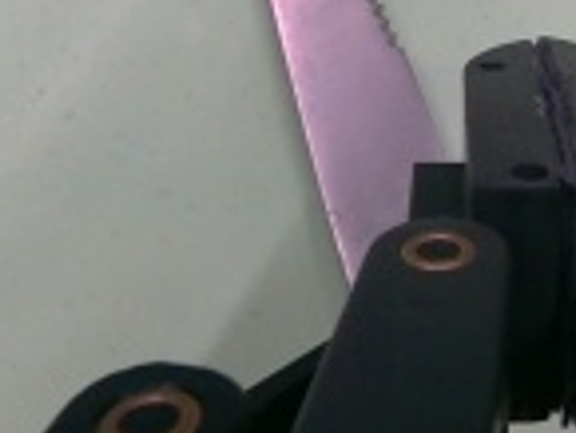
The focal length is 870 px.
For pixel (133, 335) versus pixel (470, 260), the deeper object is pixel (133, 335).
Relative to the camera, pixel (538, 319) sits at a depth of 3.1 inches.
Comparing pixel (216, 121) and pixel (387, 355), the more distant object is pixel (216, 121).
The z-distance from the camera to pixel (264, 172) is 5.9 inches.
